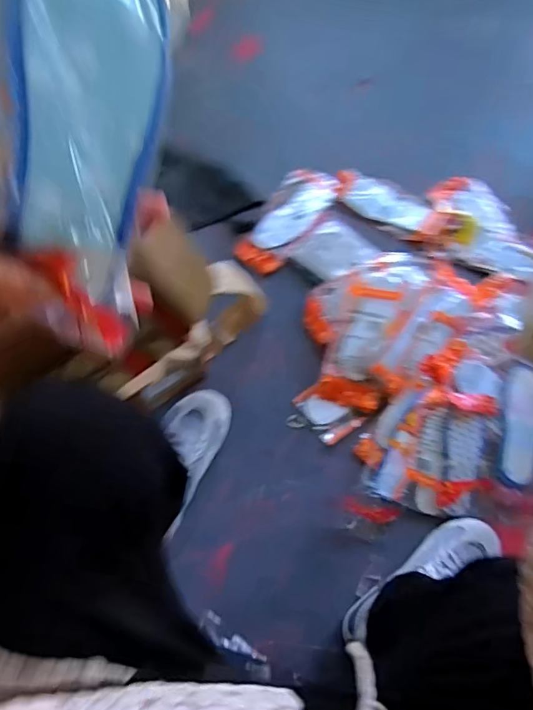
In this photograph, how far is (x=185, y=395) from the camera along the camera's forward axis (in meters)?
0.77

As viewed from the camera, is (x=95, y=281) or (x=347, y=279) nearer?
(x=95, y=281)

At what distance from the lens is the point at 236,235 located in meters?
0.86

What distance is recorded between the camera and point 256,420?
76.5cm

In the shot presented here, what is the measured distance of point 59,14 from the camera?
0.688 ft

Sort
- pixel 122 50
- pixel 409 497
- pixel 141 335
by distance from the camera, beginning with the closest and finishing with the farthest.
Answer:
pixel 122 50 < pixel 409 497 < pixel 141 335

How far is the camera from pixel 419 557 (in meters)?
0.67

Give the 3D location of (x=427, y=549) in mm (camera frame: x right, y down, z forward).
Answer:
(222, 268, 677)

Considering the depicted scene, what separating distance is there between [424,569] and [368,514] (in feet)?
0.34

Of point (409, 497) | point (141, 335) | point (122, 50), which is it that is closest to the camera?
point (122, 50)

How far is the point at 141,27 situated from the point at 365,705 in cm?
36.4

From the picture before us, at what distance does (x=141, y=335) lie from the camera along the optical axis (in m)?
0.80

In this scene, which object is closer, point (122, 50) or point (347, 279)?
point (122, 50)

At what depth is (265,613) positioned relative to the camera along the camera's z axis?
69.0 centimetres

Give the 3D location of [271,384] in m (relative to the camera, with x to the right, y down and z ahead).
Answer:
(0.008, 0.047, 0.787)

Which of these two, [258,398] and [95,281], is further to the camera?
[258,398]

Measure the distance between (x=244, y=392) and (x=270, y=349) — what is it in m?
0.08

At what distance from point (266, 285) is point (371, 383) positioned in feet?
0.80

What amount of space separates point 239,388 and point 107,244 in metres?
0.56

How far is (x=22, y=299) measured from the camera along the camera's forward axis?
0.746 feet

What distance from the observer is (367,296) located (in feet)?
2.57

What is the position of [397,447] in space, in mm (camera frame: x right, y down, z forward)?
(192, 136, 721)

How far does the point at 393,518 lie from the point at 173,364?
1.318 ft
